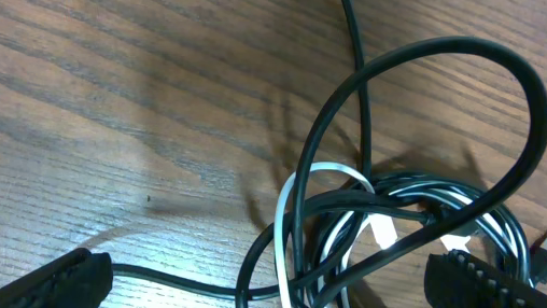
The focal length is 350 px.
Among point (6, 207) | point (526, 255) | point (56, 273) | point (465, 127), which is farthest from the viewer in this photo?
point (465, 127)

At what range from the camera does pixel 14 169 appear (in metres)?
0.150

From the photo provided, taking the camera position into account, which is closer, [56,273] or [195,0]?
[56,273]

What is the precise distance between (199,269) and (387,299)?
0.104 m

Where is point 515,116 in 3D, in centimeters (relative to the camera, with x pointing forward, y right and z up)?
(20.1, 14.0, 2.2)

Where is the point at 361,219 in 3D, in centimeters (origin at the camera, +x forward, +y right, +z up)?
(16.8, 4.2, -3.1)

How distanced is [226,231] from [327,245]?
4.9 cm

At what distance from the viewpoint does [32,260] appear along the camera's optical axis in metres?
0.155

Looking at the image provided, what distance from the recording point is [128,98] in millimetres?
158

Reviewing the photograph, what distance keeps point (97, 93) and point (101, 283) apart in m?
0.095

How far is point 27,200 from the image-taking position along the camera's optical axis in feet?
0.500

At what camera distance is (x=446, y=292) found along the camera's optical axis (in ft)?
0.281

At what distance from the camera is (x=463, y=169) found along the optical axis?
0.197 metres

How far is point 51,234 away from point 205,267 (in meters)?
0.071

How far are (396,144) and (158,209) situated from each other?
126mm

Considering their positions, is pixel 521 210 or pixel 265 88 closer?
pixel 265 88

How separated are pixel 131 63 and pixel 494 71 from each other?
19.3 centimetres

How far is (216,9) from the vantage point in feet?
0.532

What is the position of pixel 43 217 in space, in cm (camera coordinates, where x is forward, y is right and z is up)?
(15.4, -10.3, -2.8)

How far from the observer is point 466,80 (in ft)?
0.632

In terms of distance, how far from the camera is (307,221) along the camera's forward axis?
17.9cm

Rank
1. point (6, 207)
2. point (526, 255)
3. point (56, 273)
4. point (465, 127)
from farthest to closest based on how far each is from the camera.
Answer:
1. point (465, 127)
2. point (526, 255)
3. point (6, 207)
4. point (56, 273)

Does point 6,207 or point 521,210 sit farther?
point 521,210
